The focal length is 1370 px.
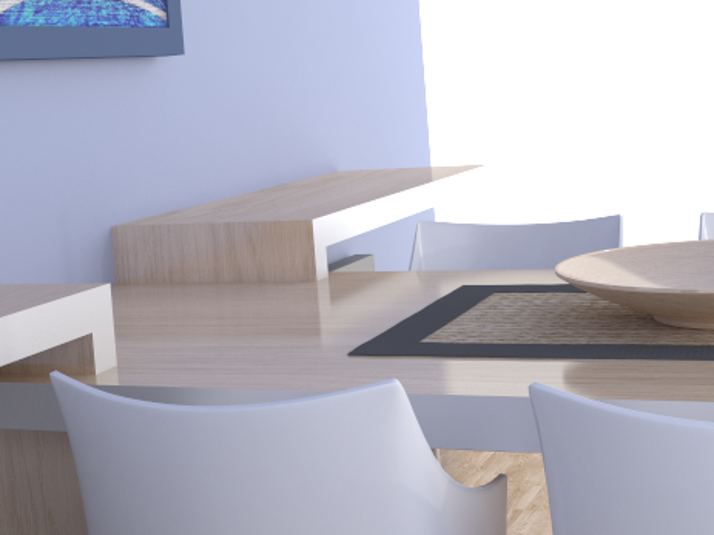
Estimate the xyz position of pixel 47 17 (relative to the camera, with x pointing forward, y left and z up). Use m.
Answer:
(2.51, 0.58, 0.47)

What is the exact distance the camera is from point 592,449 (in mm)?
1370

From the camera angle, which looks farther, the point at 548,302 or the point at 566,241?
the point at 566,241

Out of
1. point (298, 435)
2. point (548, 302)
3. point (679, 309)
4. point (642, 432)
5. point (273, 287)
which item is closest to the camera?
point (642, 432)

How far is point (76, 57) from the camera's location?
2625 mm

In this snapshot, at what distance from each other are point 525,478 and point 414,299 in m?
1.52

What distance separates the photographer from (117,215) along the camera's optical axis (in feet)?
9.46

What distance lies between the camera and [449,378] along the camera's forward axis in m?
1.79

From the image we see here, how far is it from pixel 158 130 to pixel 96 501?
1.55 metres

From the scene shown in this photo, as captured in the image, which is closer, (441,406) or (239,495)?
(239,495)

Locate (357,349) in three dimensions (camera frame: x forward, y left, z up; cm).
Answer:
(199, 0, -12)

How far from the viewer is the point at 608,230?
112 inches

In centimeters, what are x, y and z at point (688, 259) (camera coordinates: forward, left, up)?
(225, -53, 2)

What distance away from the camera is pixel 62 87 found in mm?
2686

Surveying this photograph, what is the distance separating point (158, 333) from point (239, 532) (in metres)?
0.78

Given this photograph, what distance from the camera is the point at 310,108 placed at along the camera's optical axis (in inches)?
152

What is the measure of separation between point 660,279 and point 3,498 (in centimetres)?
106

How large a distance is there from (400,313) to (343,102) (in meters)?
1.91

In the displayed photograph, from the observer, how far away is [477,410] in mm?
1688

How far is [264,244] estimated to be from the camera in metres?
2.74

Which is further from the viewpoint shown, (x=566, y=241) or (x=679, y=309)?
(x=566, y=241)

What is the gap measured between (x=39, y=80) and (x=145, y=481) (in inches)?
50.5

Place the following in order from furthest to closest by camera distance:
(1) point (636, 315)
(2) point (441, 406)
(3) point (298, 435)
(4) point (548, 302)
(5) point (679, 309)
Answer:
(4) point (548, 302)
(1) point (636, 315)
(5) point (679, 309)
(2) point (441, 406)
(3) point (298, 435)
